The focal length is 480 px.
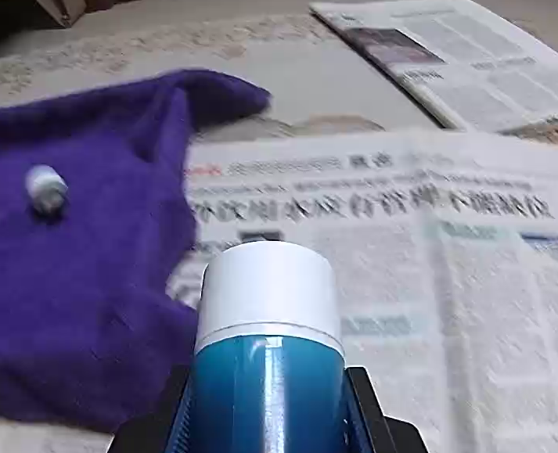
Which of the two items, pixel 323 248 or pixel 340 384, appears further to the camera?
pixel 323 248

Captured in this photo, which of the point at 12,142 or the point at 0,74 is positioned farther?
the point at 0,74

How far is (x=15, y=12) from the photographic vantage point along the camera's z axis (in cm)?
190.7

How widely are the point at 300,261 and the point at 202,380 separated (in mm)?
34

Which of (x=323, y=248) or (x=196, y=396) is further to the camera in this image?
(x=323, y=248)

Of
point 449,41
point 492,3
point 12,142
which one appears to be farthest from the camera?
point 492,3

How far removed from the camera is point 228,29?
460mm

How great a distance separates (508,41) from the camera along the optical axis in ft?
1.34

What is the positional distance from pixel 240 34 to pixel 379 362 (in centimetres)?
36.4

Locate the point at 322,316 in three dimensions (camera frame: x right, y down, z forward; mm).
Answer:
(9, 19, 103)

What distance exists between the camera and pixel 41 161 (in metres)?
0.31

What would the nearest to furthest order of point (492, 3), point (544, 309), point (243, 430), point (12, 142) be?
point (243, 430), point (544, 309), point (12, 142), point (492, 3)

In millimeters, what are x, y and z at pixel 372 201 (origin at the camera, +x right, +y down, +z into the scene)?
(50, -14, 256)

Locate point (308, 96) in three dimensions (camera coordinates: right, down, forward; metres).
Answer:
(0.022, -0.096, 0.348)

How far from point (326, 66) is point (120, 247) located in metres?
0.23

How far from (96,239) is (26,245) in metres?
0.05

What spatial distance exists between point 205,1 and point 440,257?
186.8 cm

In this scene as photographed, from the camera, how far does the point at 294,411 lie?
0.291 ft

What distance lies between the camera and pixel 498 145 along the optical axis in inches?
11.16

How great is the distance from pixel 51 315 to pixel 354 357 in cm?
14.5

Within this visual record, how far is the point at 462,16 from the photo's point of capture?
457mm

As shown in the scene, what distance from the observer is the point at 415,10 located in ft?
1.54

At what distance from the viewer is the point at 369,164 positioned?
0.28m
